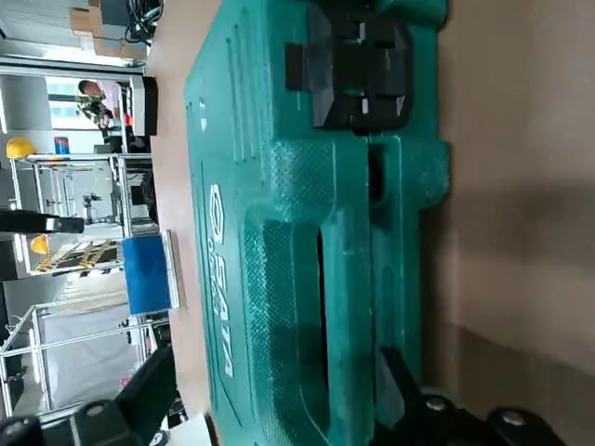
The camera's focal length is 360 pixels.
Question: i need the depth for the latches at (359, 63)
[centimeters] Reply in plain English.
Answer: The latches at (359, 63) sits 14.0 centimeters from the camera.

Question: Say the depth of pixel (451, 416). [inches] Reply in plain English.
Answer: Along the camera's viewing axis, pixel (451, 416) is 3.6 inches out.

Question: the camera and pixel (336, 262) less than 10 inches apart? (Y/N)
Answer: Y

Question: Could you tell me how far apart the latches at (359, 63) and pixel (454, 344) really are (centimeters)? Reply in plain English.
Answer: The Euclidean distance from the latches at (359, 63) to pixel (454, 344) measures 14.1 centimeters.

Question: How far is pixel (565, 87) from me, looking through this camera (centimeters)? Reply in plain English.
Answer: In camera coordinates, pixel (565, 87) has a depth of 12.6 centimeters.

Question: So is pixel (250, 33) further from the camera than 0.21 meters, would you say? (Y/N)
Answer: N

